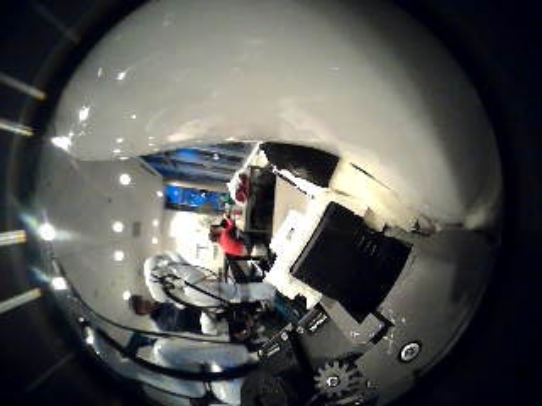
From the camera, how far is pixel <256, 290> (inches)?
I'd say 22.3 inches.

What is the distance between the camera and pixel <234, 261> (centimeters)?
Pixel <234, 261> sits about 125.3 centimeters away.

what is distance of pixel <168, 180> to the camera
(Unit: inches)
About 202.1 inches.

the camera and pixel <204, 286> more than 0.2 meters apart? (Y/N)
Y

